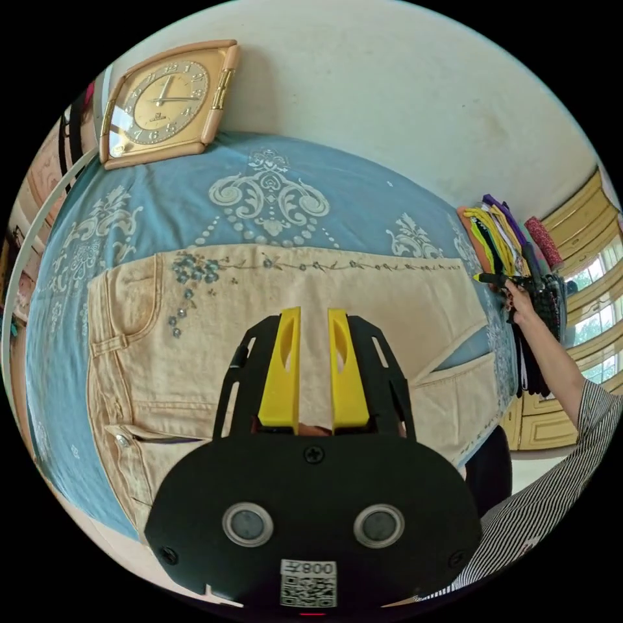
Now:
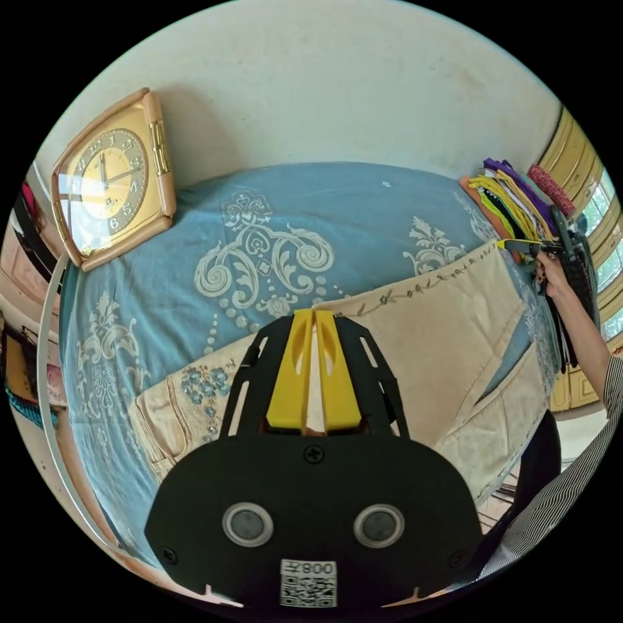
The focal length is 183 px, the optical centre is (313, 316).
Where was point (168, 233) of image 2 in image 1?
[197, 157]
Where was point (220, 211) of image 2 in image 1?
[248, 154]
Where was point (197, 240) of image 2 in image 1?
[221, 167]
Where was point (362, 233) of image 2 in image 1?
[357, 205]
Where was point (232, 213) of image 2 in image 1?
[257, 157]
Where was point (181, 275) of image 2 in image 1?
[198, 185]
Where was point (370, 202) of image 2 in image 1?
[371, 189]
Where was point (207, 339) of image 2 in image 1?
[203, 231]
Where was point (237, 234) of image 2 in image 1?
[257, 172]
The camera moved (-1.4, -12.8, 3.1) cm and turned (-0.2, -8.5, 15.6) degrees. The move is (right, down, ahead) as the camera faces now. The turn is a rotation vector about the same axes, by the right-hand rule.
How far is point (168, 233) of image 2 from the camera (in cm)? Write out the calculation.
Match in image 1: (197, 157)
Lens distortion: too large to triangulate
Depth ≈ 31.0 cm
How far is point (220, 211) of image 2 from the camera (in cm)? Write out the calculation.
Match in image 1: (248, 154)
Lens distortion: too large to triangulate
Depth ≈ 33.7 cm
